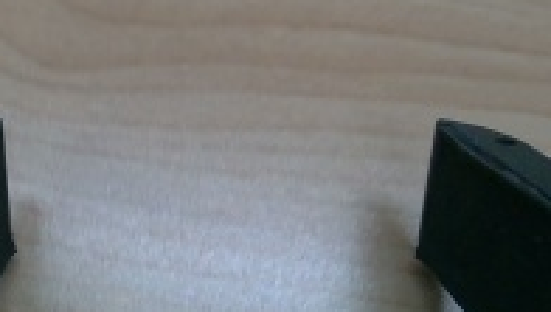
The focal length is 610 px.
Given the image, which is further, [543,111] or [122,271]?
[543,111]

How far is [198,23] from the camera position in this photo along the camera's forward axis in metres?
0.128

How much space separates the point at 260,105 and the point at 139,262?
39 millimetres

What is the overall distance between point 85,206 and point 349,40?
0.214 feet

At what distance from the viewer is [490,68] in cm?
13.7

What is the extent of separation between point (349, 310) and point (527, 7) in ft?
0.268

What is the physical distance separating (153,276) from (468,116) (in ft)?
0.233

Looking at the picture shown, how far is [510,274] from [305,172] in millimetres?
45

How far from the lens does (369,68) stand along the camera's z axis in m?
0.131

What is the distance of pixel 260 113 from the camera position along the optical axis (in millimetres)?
123

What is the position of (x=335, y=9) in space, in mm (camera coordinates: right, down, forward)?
(13, -32, 136)

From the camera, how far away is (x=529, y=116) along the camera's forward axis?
134 mm

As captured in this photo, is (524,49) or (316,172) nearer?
(316,172)

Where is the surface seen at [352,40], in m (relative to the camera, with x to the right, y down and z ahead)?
(0.016, -0.024, 0.133)

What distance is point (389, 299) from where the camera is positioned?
0.113 m

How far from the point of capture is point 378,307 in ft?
0.369

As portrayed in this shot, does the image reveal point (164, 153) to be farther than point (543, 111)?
No

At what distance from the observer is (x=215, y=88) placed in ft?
0.403

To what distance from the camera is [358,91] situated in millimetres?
128

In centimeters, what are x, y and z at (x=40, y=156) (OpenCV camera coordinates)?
(-4.4, 0.0, 10.9)

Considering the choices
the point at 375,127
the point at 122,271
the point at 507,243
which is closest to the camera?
the point at 507,243

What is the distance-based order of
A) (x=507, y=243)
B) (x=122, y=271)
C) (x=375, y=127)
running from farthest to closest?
(x=375, y=127)
(x=122, y=271)
(x=507, y=243)
